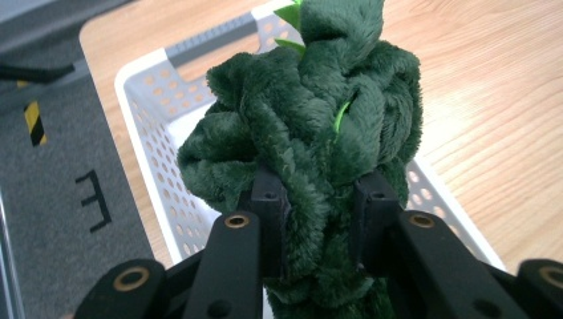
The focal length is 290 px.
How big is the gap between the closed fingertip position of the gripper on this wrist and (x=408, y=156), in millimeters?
63

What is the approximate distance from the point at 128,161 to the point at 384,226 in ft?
0.904

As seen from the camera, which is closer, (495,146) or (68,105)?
(495,146)

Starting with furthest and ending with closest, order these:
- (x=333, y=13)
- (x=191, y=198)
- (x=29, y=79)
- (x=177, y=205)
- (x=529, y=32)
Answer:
(x=29, y=79), (x=529, y=32), (x=191, y=198), (x=177, y=205), (x=333, y=13)

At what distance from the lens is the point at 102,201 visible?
900mm

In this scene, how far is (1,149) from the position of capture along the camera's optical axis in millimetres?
981

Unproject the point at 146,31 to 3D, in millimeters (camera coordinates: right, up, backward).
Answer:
(-161, 153, -341)

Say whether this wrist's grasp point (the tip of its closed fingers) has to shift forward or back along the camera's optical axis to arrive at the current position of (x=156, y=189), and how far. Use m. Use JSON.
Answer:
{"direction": "forward", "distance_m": 0.079}

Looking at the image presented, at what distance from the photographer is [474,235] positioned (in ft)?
0.562

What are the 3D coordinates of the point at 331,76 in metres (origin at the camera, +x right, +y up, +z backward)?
(0.014, 0.023, -0.079)

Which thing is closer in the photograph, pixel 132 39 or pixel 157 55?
pixel 157 55

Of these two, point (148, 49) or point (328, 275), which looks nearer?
point (328, 275)

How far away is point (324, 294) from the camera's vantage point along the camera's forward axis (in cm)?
8.7

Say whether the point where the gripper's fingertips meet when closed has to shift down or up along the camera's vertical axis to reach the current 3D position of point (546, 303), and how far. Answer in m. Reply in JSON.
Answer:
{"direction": "down", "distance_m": 0.019}

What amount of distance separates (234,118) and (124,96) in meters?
0.159

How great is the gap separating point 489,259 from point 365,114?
0.480ft

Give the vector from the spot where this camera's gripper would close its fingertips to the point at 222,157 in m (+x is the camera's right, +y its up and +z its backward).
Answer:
(-0.033, 0.008, -0.002)

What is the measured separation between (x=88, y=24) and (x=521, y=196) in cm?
49.8

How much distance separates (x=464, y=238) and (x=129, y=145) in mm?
298

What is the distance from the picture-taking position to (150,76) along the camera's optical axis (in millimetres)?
238

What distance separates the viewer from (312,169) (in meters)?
0.083

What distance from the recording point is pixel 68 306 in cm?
80.6

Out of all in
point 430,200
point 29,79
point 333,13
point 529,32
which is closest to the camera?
point 333,13

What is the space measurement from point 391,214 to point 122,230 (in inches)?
37.82

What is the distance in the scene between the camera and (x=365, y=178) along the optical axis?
3.39 inches

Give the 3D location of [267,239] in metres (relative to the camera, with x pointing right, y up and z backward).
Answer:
(-0.004, -0.022, -0.078)

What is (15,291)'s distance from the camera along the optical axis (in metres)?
0.828
